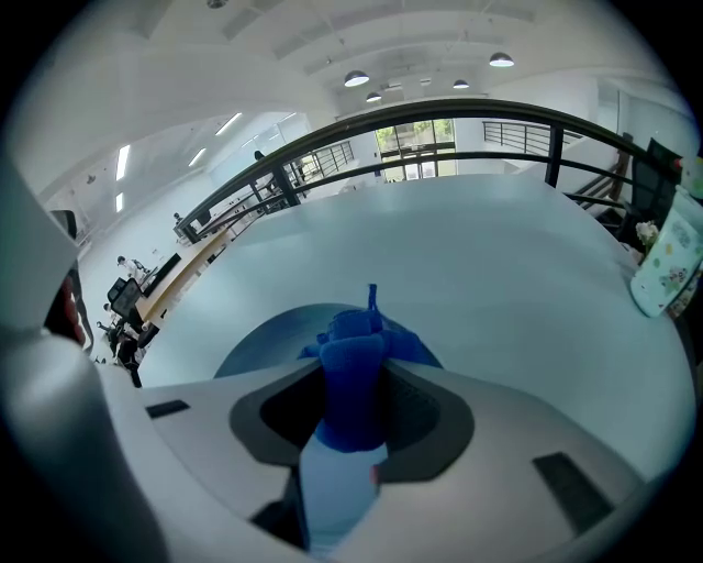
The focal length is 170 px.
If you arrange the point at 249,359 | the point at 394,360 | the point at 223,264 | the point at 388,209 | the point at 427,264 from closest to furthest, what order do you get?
the point at 394,360, the point at 249,359, the point at 427,264, the point at 388,209, the point at 223,264

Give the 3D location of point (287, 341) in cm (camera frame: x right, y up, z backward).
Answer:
(-7.6, -8.4, -18.1)

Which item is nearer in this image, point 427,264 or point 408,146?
point 427,264

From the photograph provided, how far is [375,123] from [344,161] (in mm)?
5943

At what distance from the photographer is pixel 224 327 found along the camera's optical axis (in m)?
0.242

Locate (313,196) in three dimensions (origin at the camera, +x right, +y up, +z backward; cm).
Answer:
(-89.1, 185.1, -374.1)

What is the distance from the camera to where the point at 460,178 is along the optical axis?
1.391ft

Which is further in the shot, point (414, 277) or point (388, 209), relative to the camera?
point (388, 209)

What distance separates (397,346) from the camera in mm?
103

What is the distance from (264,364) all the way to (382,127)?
845 mm

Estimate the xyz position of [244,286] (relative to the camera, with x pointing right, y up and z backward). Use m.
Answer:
(-0.229, -0.032, -0.318)

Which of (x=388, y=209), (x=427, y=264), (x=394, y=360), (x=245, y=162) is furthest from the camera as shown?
(x=245, y=162)

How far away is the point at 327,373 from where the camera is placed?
3.28 inches

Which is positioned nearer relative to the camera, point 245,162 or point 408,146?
point 245,162

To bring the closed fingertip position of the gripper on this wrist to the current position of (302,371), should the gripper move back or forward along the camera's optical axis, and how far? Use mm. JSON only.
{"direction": "back", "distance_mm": 32}

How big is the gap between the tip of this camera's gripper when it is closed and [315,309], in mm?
77

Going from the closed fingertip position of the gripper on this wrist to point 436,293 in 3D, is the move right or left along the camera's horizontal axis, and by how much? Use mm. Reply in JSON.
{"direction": "right", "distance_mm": 111}

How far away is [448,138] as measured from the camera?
14.120 feet

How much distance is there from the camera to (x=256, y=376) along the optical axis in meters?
0.064

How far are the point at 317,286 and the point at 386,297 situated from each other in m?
0.108

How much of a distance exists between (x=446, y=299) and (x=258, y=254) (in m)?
0.443

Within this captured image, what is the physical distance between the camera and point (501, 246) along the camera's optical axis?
197 millimetres

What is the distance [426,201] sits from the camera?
35.6 cm

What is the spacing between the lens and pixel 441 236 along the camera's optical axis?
0.828 feet

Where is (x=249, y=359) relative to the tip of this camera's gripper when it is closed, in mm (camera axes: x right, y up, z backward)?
(-116, -55, -62)

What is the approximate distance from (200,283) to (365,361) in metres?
0.605

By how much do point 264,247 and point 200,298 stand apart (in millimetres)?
231
